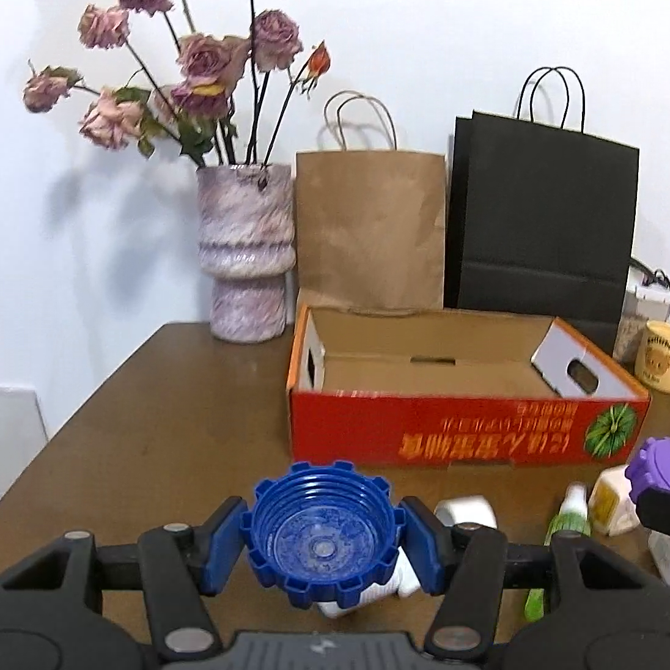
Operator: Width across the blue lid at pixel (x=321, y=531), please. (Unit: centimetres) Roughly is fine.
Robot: approximately 5 cm
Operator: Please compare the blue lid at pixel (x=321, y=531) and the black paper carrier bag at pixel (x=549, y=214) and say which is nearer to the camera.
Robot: the blue lid
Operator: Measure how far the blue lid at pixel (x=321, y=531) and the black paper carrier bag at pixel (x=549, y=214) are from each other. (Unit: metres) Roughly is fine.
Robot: approximately 0.55 m
